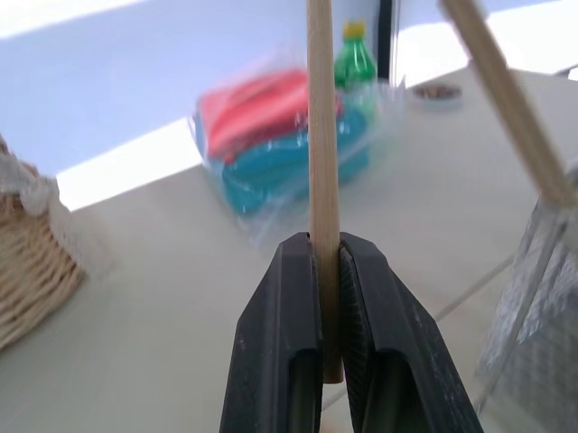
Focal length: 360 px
Does the wooden chopstick @ [321, 179] or point [26, 290] sit farther from the camera?

point [26, 290]

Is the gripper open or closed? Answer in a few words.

Closed on a wooden stick

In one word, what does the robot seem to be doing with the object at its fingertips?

Holding

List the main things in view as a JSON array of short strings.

["gripper fingers", "wooden sticks", "wicker basket", "clear plastic bag with red and teal contents", "green bottle with yellow cap", "mesh container", "small round dish", "table"]

